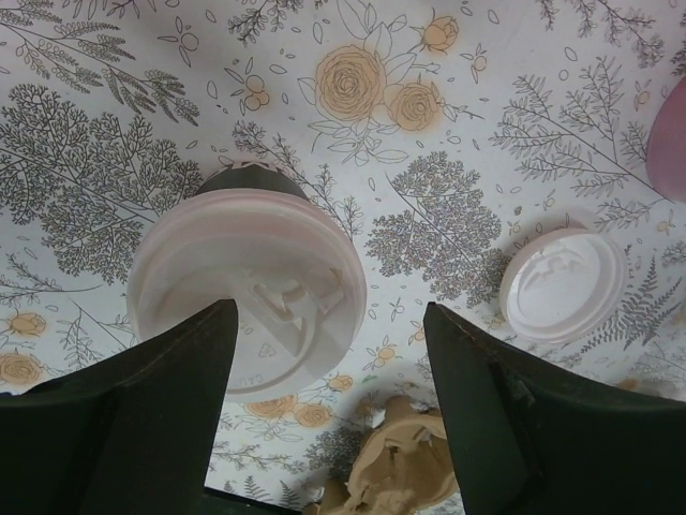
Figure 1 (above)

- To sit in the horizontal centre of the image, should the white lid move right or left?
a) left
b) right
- a) left
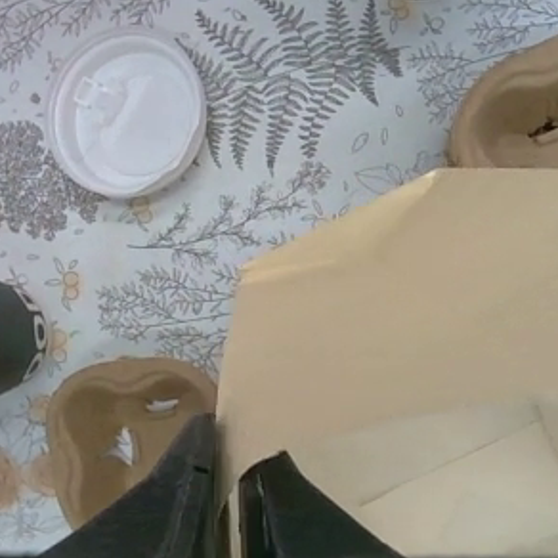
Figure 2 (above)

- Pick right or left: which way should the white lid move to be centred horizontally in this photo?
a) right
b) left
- a) right
